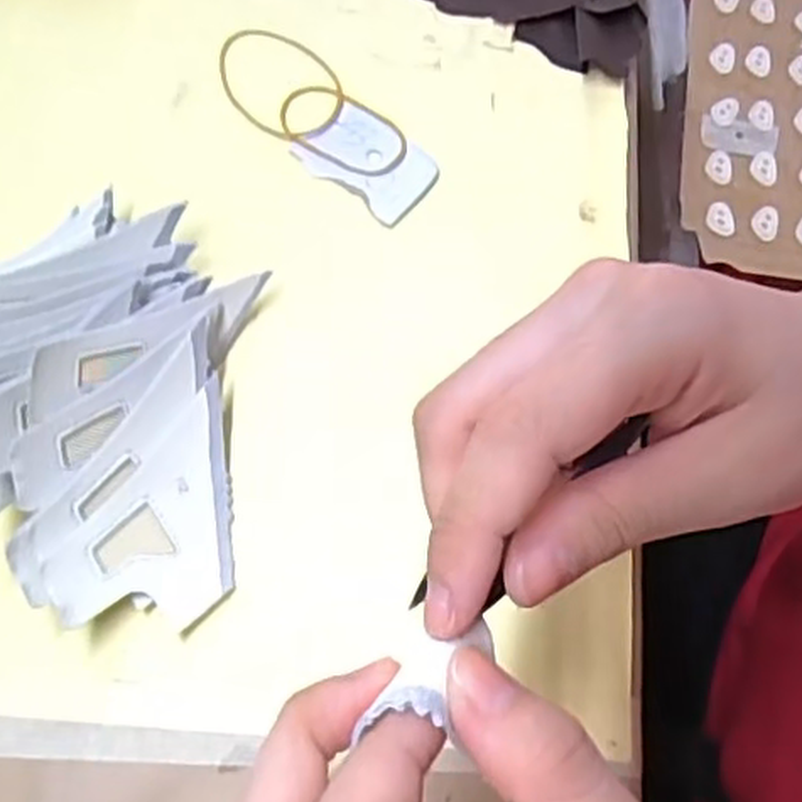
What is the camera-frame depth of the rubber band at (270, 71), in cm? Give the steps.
Opposite edges: (221, 45), (335, 121)
Physical span across the line of sight ≈ 5.7 cm
Span in the image = √((335 − 221)² + (121 − 45)²) = 137 px
Focal length ≈ 950 px
Distance = focal length × physical span ÷ span in the image = 950 × 5.7 ÷ 137 = 39.5 cm
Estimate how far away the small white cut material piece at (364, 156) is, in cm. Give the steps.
Opposite edges: (294, 138), (404, 219)
Physical span across the line of sight ≈ 5.4 cm
Span in the image = √((404 − 294)² + (219 − 138)²) = 137 px
Distance = focal length × physical span ÷ span in the image = 950 × 5.4 ÷ 137 = 37.4 cm
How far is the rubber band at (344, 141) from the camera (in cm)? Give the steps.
Opposite edges: (281, 116), (408, 149)
Physical span across the line of sight ≈ 5.3 cm
Span in the image = √((408 − 281)² + (149 − 116)²) = 131 px
Distance = focal length × physical span ÷ span in the image = 950 × 5.3 ÷ 131 = 38.4 cm
